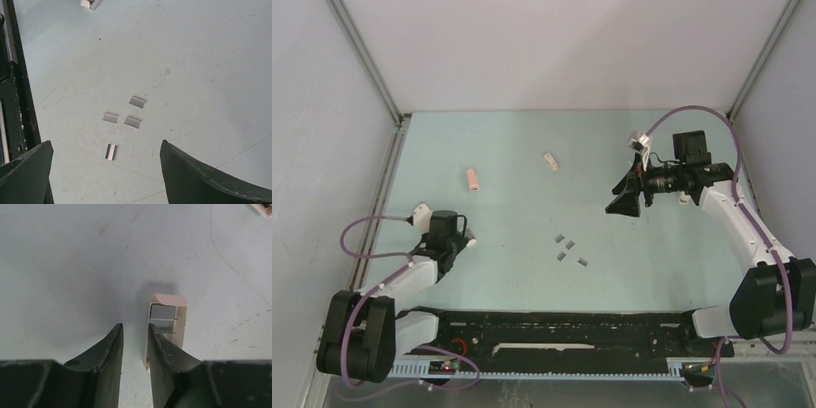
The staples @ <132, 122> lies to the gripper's right.
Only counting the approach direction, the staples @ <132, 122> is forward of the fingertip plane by 15 centimetres.
